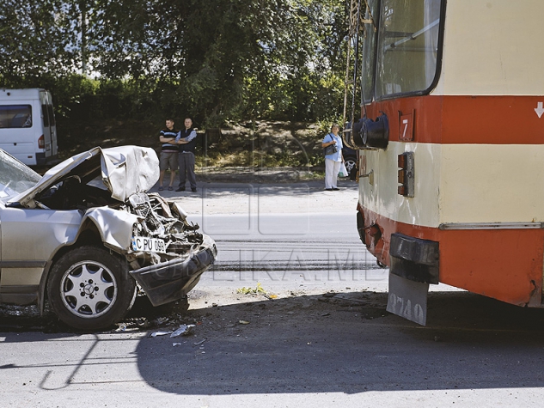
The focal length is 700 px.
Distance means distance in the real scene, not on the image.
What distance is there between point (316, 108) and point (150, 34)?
6007 mm

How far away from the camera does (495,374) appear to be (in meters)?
4.67

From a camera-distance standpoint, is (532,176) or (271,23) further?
(271,23)

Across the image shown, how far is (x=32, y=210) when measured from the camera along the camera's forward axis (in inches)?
224

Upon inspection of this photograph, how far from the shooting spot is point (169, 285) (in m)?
5.69

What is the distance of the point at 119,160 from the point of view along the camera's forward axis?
6107mm

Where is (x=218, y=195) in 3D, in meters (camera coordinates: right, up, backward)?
(-1.33, 0.21, -17.43)

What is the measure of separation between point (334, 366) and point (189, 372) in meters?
0.99

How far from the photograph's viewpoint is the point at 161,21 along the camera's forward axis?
22.1 metres

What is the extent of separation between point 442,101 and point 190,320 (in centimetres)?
284

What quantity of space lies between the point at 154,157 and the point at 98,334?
2.06 meters

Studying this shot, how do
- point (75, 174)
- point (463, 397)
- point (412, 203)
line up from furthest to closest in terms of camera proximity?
point (75, 174) → point (412, 203) → point (463, 397)

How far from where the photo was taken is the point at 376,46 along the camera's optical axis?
593 cm

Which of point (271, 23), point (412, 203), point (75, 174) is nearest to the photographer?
point (412, 203)

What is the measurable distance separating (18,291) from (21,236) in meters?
0.45

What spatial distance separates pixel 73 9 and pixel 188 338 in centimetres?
2088

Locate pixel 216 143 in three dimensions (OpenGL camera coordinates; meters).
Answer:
(-2.06, 2.24, -25.74)

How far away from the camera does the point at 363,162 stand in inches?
252

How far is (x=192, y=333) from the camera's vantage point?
18.6 feet

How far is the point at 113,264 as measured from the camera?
5616 millimetres

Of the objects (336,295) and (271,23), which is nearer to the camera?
(336,295)

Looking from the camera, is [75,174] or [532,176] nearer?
[532,176]

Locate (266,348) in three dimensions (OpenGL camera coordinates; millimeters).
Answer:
(-39, -1084, -5262)
